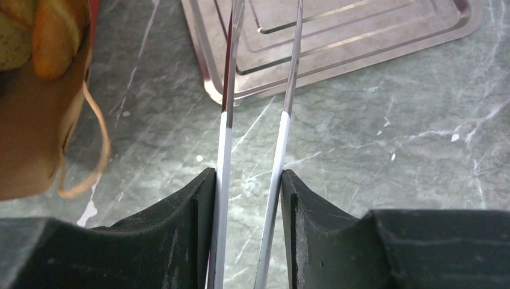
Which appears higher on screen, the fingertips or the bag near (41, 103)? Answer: In the picture, the bag near (41, 103) appears higher than the fingertips.
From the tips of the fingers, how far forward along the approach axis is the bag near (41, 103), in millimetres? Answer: Close to 150 mm.
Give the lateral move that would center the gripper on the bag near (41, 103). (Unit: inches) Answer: Looks like 10.0 in left.
